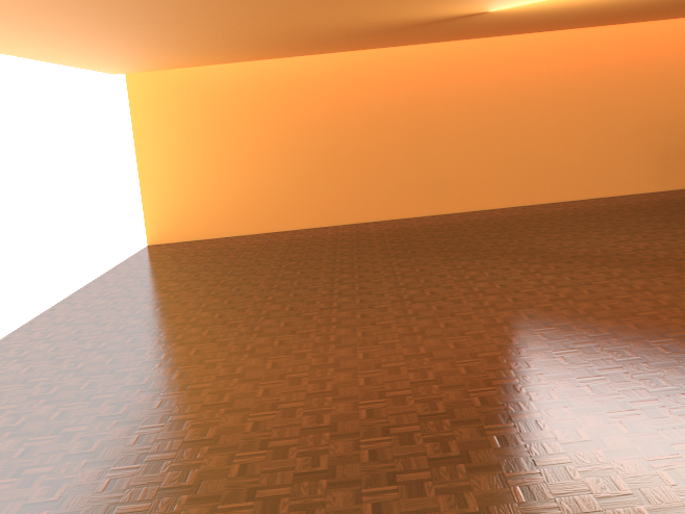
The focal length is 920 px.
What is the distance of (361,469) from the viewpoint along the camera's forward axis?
9.51 feet

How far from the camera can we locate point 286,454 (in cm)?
311

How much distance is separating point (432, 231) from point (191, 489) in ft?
18.2

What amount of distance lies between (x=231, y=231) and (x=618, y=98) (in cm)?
419

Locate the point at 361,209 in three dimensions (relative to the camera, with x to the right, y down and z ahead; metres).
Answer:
(0.20, -0.49, 9.45)

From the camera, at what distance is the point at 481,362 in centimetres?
392

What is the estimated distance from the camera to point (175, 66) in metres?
8.48

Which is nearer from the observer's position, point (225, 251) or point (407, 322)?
point (407, 322)

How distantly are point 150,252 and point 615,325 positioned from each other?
561 cm

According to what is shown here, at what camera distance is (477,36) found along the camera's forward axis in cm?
855

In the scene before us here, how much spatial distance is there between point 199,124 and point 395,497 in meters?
7.15

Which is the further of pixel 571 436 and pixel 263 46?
pixel 263 46

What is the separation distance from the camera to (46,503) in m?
2.94

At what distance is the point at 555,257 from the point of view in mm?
6236

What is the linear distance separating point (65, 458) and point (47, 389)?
103 cm

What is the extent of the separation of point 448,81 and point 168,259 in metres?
3.32

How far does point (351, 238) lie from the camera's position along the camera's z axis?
27.3ft

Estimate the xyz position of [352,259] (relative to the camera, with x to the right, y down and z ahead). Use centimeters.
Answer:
(8, 2, 712)

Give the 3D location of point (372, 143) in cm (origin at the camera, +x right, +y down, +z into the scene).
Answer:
(30, -116, 935)

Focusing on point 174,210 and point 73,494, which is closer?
point 73,494

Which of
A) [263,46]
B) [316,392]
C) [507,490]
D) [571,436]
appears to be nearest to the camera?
[507,490]

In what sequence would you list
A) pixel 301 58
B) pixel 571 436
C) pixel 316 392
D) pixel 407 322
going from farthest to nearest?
pixel 301 58 > pixel 407 322 > pixel 316 392 > pixel 571 436

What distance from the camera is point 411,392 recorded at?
362cm
